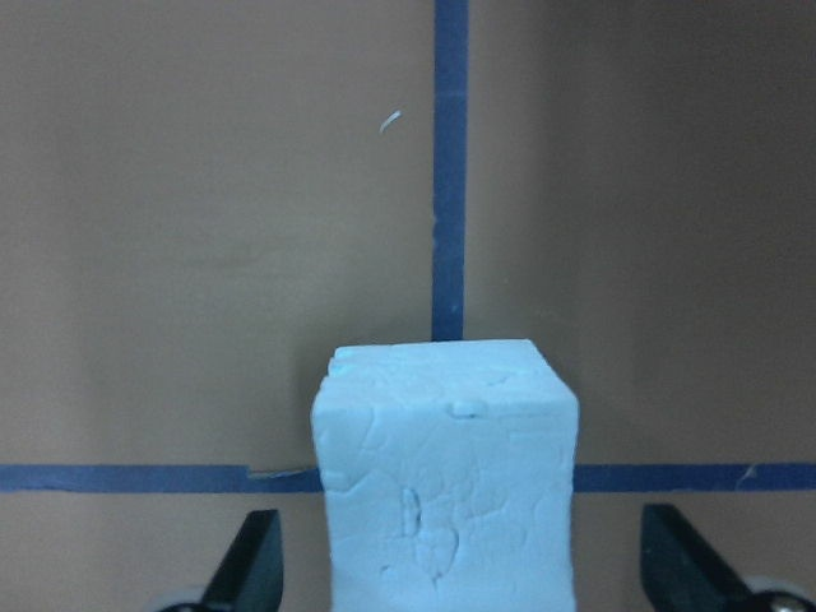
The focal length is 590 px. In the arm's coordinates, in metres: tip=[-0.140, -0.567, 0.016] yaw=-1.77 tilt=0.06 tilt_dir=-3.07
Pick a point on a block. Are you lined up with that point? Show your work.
Block: at (446, 439)
Going straight down, the gripper lands at: (457, 520)
Error right in the picture ≈ -0.004 m
Error up in the picture ≈ 0.034 m
Picture right, in the arm's axes = (cos(yaw), sin(yaw)) = (cos(-1.77), sin(-1.77)) = (-0.198, -0.980)
Picture up, in the arm's axes = (-sin(yaw), cos(yaw)) = (0.980, -0.198)
Move = error right * picture right + error up * picture up = -0.004 * (-0.198, -0.980) + 0.034 * (0.980, -0.198) = (0.034, -0.003) m
Target = tip + move = (-0.140, -0.567) + (0.034, -0.003) = (-0.106, -0.570) m
Length of the move = sqrt(0.034^2 + (-0.003)^2) = 0.034 m
Lined up (within 0.02 m)? 0.034 >= 0.02, so no
